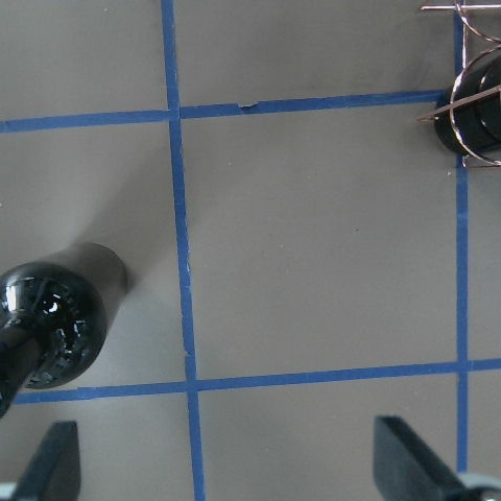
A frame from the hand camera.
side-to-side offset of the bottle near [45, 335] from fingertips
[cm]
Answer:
left 8.2
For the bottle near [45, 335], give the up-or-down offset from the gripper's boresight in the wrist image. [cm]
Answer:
up 1.0
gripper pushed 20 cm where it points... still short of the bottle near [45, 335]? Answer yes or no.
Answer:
no
